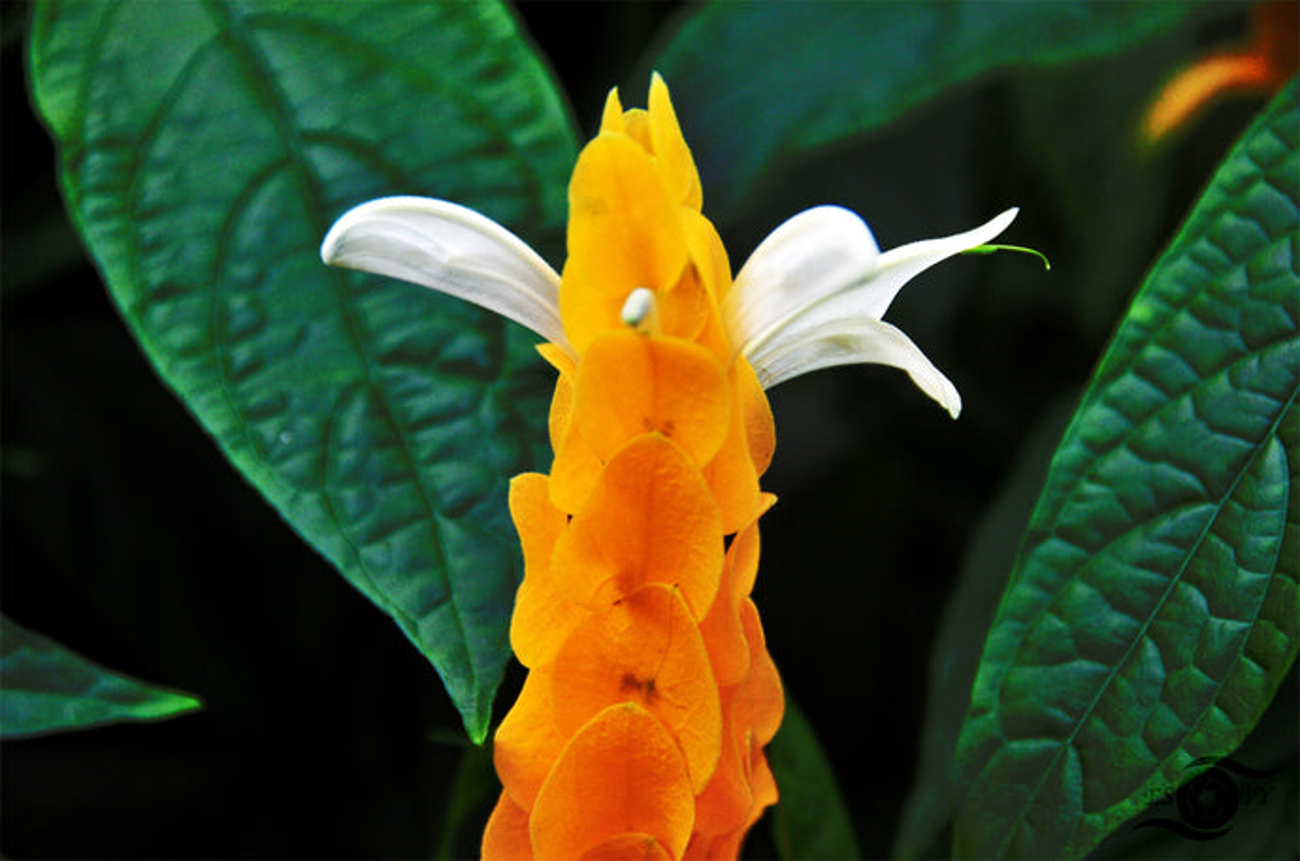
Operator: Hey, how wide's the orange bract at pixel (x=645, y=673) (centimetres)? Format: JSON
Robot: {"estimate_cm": 1.7}
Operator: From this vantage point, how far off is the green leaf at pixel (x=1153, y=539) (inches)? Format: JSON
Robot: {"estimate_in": 9.2}
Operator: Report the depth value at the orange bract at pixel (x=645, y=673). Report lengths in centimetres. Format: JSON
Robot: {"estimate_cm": 19.1}
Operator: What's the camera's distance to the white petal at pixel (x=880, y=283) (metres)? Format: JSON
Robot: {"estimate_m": 0.198}
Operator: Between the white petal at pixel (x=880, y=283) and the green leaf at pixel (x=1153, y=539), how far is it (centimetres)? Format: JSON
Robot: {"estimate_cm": 6.0}
